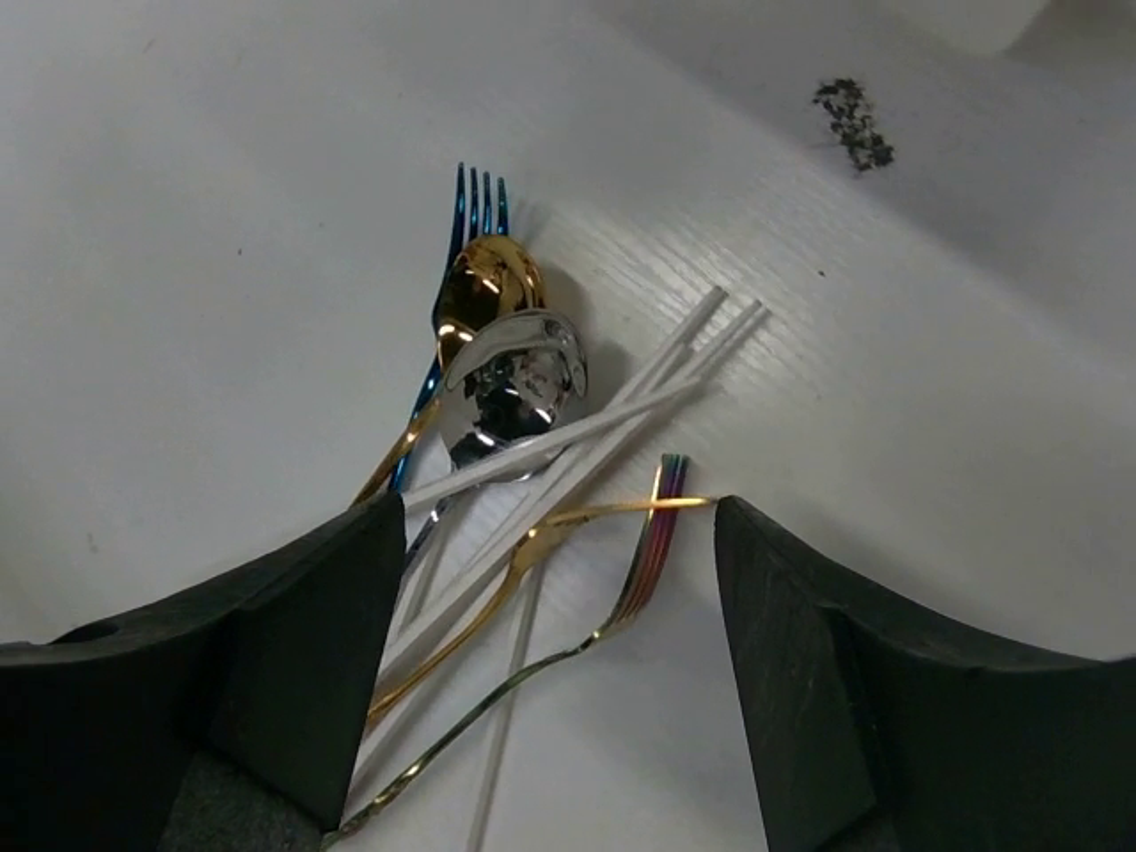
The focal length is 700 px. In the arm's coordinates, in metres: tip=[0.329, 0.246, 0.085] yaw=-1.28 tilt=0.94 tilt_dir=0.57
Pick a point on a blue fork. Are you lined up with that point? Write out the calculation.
Blue fork: at (474, 208)
Where the gripper would land, going straight down: (644, 488)
Gap right in the image ≈ -0.054 m
Gap up in the image ≈ 0.089 m
Image right, in the arm's axes = (cos(yaw), sin(yaw)) = (cos(-1.28), sin(-1.28)) = (0.287, -0.958)
Image up, in the arm's axes = (-sin(yaw), cos(yaw)) = (0.958, 0.287)
Move = gap right × image right + gap up × image up = -0.054 × (0.287, -0.958) + 0.089 × (0.958, 0.287) = (0.070, 0.077) m
Target = tip + move = (0.329, 0.246) + (0.070, 0.077) = (0.399, 0.323) m
Length of the move = √(0.070² + 0.077²) = 0.104 m
Lined up (within 0.02 m)? 0.104 ≥ 0.02, so no
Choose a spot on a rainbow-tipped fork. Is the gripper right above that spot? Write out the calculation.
Rainbow-tipped fork: at (652, 542)
Where the gripper would land, going straight down: (644, 488)
Gap right in the image ≈ 0.005 m
Gap up in the image ≈ -0.015 m
Image right, in the arm's axes = (cos(yaw), sin(yaw)) = (cos(-1.28), sin(-1.28)) = (0.287, -0.958)
Image up, in the arm's axes = (-sin(yaw), cos(yaw)) = (0.958, 0.287)
Move = gap right × image right + gap up × image up = 0.005 × (0.287, -0.958) + (-0.015) × (0.958, 0.287) = (-0.013, -0.009) m
Target = tip + move = (0.329, 0.246) + (-0.013, -0.009) = (0.316, 0.237) m
Length of the move = √((-0.013)² + (-0.009)²) = 0.016 m
Lined up (within 0.02 m)? 0.016 < 0.02, so yes
